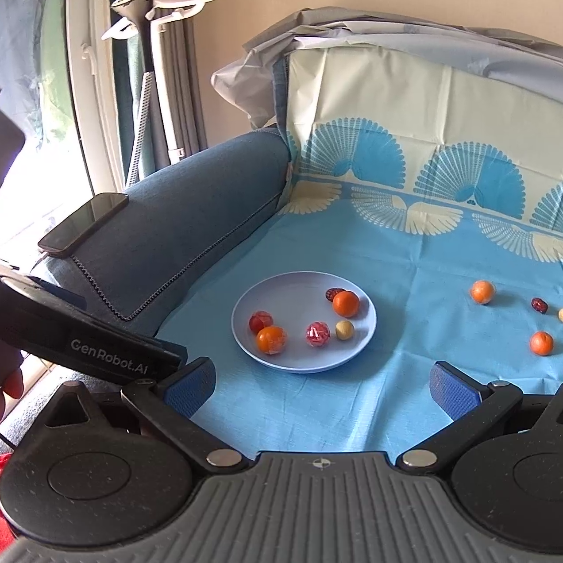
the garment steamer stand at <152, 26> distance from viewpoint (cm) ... 59.2
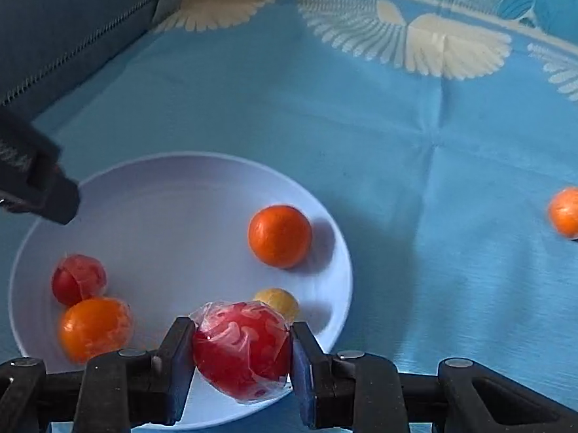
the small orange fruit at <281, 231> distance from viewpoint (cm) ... 28.2
